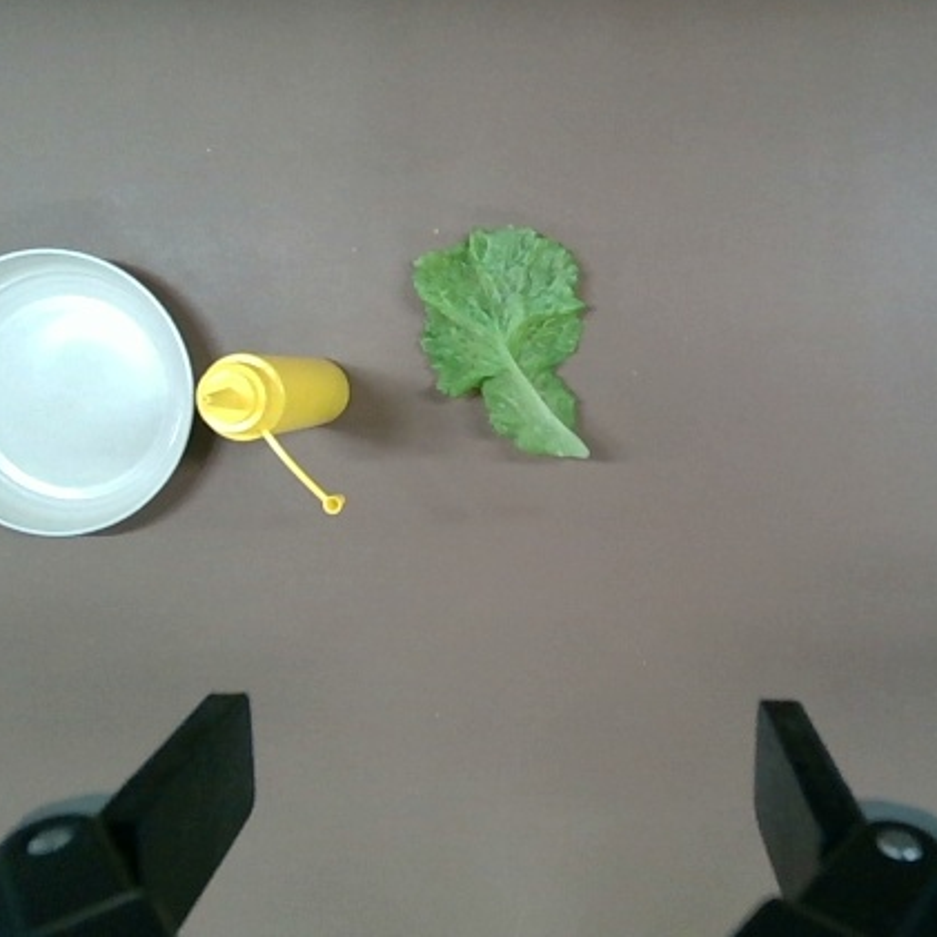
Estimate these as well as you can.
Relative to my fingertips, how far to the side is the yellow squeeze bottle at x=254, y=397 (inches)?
left by 5
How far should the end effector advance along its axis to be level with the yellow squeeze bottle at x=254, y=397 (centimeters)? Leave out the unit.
26
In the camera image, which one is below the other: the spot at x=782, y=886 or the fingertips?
The spot at x=782, y=886
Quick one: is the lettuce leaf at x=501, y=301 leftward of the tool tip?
Yes
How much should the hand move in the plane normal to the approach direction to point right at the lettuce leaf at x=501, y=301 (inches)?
left by 1, up by 3
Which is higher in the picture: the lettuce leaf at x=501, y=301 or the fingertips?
The lettuce leaf at x=501, y=301
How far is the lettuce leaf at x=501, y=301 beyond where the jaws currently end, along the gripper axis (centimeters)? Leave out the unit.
43
